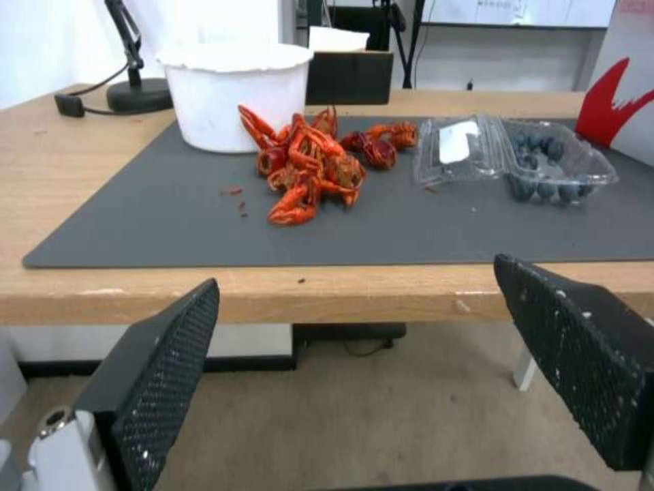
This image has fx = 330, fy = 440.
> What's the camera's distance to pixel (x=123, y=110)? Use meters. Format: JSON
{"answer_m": 0.62}
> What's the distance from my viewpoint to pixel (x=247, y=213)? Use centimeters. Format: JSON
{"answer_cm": 34}
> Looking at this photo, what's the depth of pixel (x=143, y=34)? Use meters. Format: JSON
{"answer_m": 0.77}
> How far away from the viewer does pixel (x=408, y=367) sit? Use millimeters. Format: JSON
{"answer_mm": 1240}
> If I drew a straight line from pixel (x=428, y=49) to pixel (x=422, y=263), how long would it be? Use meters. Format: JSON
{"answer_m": 2.84}
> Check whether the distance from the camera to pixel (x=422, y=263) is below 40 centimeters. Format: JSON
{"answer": true}
